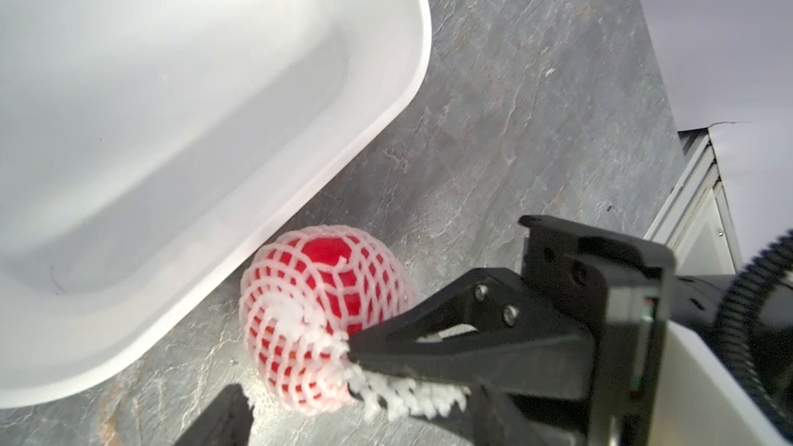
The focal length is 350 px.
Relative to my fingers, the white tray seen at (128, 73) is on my left.
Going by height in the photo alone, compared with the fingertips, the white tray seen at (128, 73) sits higher.
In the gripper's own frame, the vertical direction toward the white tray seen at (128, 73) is up.
